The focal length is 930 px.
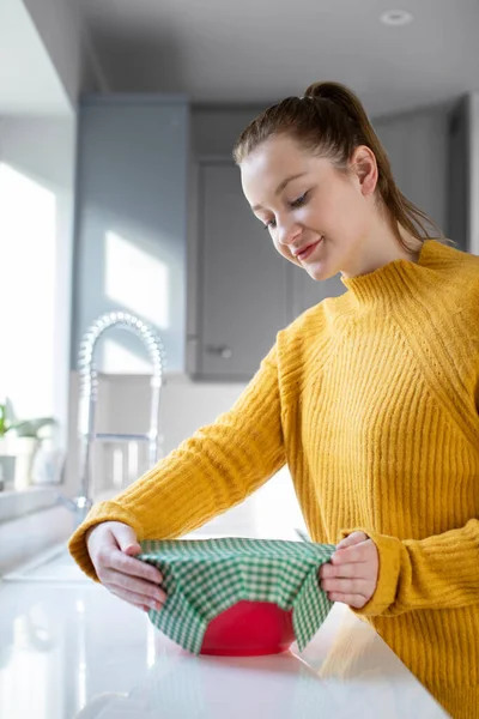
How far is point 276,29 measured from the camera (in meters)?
3.02

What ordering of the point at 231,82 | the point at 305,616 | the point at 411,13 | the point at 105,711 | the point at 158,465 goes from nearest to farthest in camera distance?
the point at 105,711 → the point at 305,616 → the point at 158,465 → the point at 411,13 → the point at 231,82

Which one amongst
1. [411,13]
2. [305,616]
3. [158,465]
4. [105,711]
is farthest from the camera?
[411,13]

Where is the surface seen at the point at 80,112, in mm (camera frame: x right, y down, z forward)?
(-521, -812, 3043)

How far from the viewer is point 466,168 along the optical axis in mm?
3340

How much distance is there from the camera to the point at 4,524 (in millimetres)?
1912

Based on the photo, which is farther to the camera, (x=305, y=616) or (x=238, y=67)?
(x=238, y=67)

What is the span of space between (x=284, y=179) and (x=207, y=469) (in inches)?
13.0

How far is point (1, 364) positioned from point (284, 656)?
220cm

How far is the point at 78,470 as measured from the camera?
313 cm

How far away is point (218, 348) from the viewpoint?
341 cm

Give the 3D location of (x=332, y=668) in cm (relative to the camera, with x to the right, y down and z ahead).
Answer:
(8, 27, 80)

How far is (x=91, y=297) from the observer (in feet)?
9.82

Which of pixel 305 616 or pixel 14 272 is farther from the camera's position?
pixel 14 272

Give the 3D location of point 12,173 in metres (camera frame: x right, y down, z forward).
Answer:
(-0.73, -0.60, 2.98)

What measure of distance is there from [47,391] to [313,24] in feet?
4.75

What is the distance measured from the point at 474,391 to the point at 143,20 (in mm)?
2393

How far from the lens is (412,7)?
2.87m

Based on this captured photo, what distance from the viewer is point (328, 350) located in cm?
108

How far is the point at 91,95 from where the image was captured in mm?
3027

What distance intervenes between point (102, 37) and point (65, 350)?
107 centimetres

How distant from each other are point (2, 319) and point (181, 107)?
0.91 meters

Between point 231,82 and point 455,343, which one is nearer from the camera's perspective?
point 455,343
